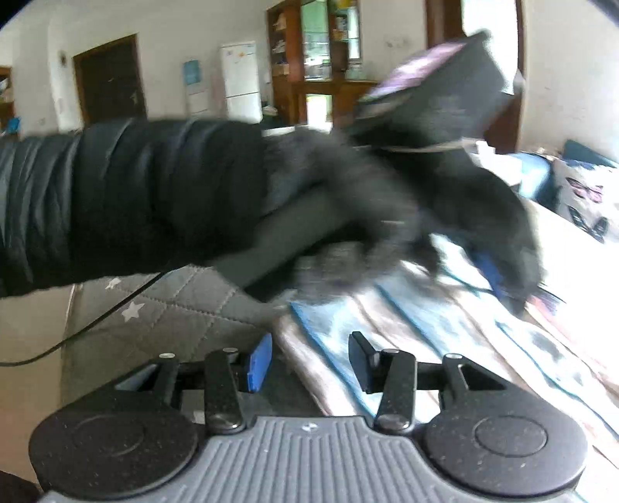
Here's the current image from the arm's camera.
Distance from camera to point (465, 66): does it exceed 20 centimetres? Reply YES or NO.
NO.

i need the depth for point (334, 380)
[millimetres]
About 172 millimetres.

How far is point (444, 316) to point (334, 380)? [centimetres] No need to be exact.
About 11 centimetres.

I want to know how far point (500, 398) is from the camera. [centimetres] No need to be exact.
About 6 centimetres.

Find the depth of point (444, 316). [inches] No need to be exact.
About 8 inches.

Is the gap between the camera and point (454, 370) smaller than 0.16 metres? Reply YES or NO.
YES.

